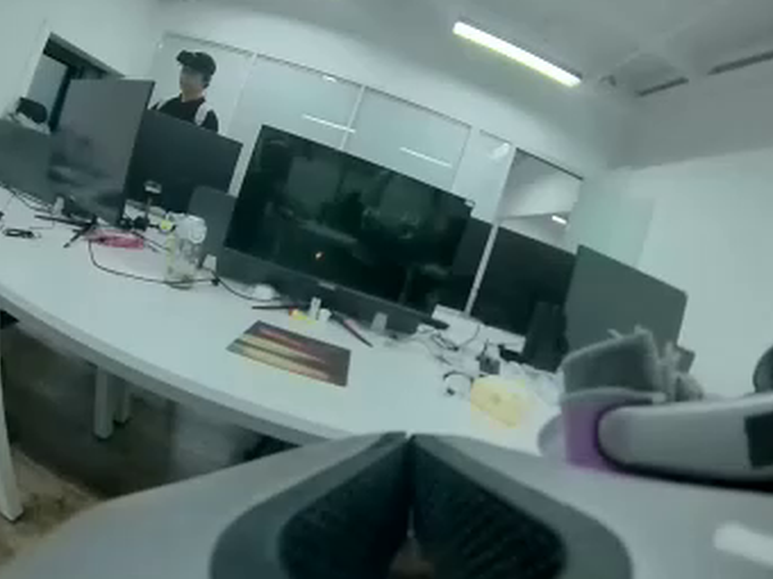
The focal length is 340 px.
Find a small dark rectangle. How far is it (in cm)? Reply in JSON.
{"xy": [292, 353], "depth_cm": 68.1}
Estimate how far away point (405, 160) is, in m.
3.50
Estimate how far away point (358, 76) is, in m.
3.33
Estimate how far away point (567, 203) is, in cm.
377.9
